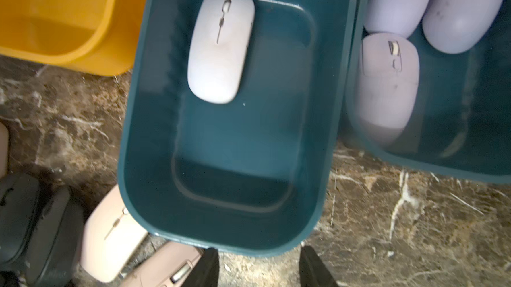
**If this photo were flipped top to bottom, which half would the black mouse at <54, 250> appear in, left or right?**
left

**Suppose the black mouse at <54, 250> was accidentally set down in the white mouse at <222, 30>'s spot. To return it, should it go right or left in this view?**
left

